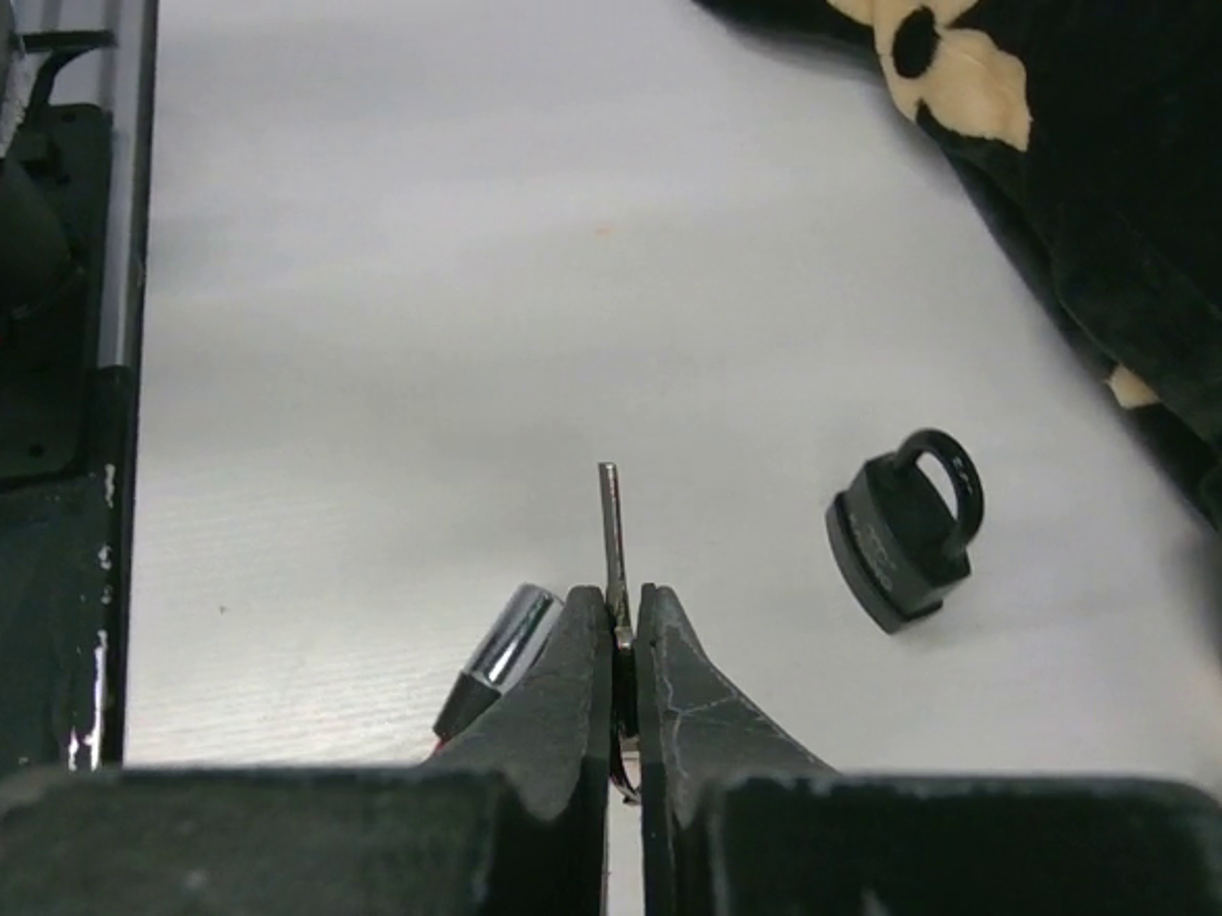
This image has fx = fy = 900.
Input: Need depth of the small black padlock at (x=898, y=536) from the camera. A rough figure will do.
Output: 31 centimeters
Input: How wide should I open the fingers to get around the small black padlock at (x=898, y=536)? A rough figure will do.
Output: 5 centimeters
